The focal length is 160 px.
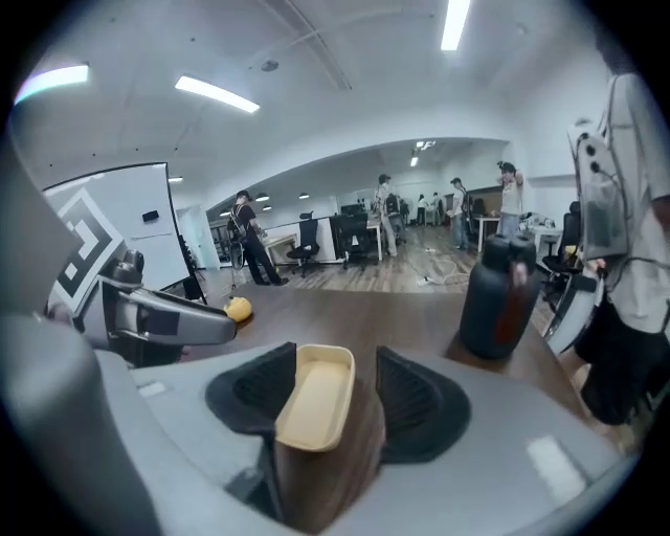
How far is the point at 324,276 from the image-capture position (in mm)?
2767

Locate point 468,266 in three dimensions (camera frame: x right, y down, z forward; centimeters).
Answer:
(216.9, -8.6, 220.3)

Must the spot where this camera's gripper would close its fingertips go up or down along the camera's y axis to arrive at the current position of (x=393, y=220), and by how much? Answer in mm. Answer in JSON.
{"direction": "up", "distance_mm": 1114}

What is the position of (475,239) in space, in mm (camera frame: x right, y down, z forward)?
(3480, -820, 3225)

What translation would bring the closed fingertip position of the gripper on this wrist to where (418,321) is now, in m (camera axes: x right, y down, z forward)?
(0.206, 0.072, 0.253)

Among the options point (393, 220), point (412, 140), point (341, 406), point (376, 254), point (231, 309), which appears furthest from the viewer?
point (376, 254)

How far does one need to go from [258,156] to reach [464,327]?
4351mm

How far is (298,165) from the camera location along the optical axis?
277.7cm

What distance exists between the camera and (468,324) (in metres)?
0.249

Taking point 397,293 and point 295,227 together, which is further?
point 295,227

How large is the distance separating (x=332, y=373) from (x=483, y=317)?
11.12 inches

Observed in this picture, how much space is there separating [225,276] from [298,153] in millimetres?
3635

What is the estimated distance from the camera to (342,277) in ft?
8.542

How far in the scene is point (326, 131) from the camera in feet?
7.671

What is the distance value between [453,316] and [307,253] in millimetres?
2794

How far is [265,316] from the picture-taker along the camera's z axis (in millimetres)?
487

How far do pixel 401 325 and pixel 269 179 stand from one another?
4010 millimetres

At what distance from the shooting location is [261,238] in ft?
7.895

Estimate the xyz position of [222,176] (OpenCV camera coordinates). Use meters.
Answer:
(-3.234, -2.666, 3.456)

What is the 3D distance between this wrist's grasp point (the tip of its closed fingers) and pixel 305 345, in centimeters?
19.4

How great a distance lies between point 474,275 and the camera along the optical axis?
23.8cm

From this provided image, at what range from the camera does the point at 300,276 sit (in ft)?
9.661

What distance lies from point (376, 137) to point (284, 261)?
10.573 ft

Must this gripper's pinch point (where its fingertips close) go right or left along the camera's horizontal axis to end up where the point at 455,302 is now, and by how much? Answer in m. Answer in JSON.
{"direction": "right", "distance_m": 0.346}

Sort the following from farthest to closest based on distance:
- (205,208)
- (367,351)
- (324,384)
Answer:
(205,208) → (367,351) → (324,384)

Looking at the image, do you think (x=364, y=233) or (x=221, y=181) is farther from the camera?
(x=221, y=181)
